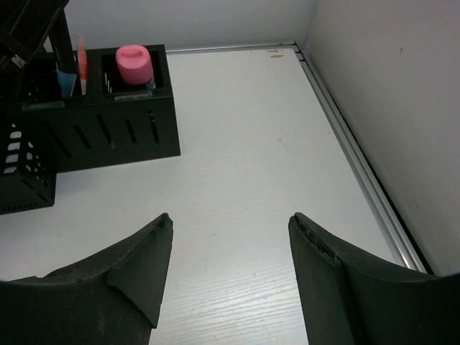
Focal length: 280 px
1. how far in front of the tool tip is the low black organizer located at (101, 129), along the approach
20.2 cm
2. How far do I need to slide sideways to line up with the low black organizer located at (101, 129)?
left 16.4 cm
